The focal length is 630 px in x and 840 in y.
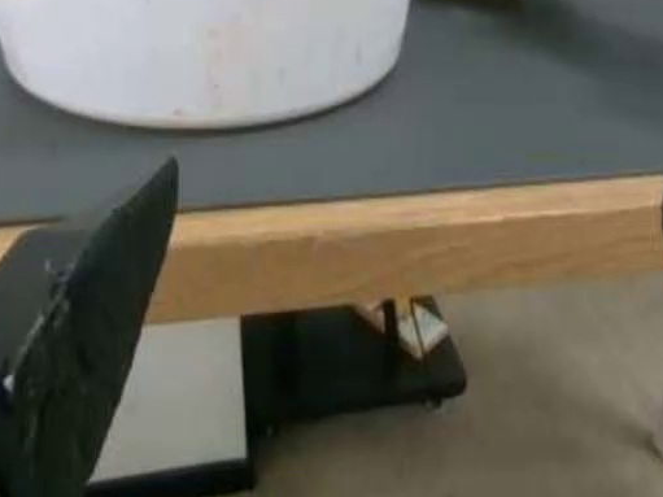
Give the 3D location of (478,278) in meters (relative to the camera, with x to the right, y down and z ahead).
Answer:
(0.053, 0.008, 0.227)

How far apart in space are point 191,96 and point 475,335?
4.357 ft

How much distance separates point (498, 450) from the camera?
48.90 inches

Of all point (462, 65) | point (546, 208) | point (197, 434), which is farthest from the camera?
point (197, 434)

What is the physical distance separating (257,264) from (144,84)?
77 millimetres

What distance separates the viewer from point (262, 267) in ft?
0.695

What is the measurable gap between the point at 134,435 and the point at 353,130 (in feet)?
3.183

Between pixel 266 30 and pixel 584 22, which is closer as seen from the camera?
pixel 266 30

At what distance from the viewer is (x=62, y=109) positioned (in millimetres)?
269

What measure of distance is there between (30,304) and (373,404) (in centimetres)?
122.6

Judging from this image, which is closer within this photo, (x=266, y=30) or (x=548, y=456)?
(x=266, y=30)

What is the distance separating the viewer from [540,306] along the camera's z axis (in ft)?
5.152

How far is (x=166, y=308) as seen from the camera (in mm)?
210

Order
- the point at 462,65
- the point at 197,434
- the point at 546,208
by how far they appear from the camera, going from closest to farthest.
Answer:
the point at 546,208
the point at 462,65
the point at 197,434

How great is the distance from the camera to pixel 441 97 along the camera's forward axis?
12.01 inches

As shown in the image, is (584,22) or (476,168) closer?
(476,168)

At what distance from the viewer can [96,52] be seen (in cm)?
24.0

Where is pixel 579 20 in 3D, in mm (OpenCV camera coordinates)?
(171, -118, 421)

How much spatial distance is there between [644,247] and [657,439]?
3.923 feet

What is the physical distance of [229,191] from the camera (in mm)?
227

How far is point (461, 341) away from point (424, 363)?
193 mm

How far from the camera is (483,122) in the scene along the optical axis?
0.281m

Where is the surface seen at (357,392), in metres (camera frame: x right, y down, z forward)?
(0.054, 0.215, 1.281)
